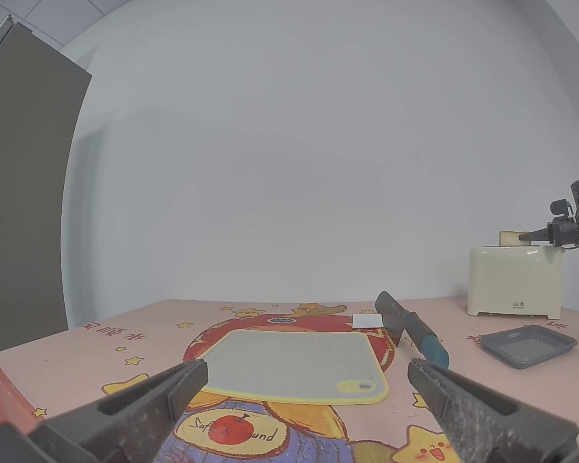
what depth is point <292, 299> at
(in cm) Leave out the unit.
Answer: 63.5
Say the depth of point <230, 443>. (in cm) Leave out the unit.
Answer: 12.6
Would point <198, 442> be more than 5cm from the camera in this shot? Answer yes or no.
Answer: yes
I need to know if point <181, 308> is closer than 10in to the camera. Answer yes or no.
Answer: no
